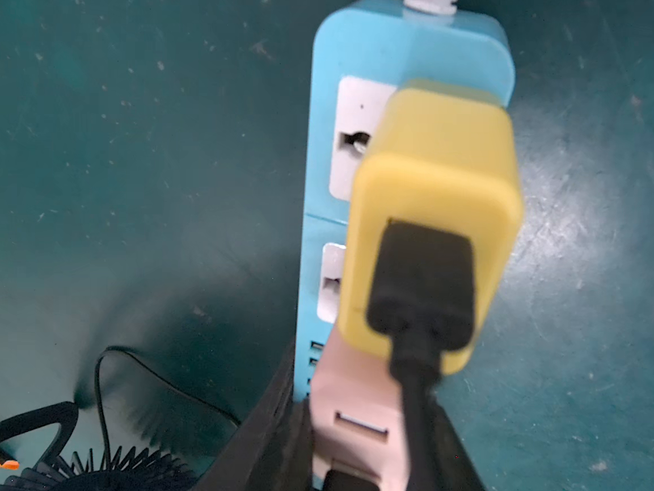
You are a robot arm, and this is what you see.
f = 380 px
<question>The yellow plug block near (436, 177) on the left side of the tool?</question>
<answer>no</answer>
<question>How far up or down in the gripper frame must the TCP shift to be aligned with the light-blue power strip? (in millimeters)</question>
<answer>up by 81</answer>
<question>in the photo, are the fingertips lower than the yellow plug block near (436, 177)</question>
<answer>yes</answer>
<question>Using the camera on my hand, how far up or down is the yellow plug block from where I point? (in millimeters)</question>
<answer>up by 63</answer>
